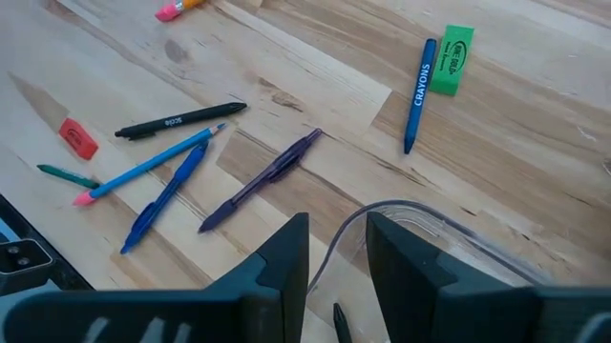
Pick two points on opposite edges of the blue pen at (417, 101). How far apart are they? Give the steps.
True span: about 8.8 cm
Edge pixels: (406, 154), (432, 39)
Span in the image = sqrt((432 - 406)^2 + (154 - 39)^2) = 118 px
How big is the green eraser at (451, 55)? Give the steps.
True span: about 5.0 cm
Edge pixels: (442, 92), (460, 26)
Span in the image = sqrt((460 - 442)^2 + (92 - 26)^2) = 68 px
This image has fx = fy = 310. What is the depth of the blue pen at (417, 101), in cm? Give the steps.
Depth = focal length * true span / span in the image = 310 * 8.8 / 118 = 23.1 cm
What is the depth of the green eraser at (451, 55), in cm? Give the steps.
Depth = focal length * true span / span in the image = 310 * 5.0 / 68 = 22.8 cm
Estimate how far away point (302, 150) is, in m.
0.258
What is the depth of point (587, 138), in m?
0.207
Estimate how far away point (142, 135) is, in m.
0.310
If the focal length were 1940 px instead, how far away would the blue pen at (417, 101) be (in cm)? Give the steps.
Depth = focal length * true span / span in the image = 1940 * 8.8 / 118 = 144.7 cm
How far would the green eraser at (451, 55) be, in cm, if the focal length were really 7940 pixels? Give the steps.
Depth = focal length * true span / span in the image = 7940 * 5.0 / 68 = 583.8 cm
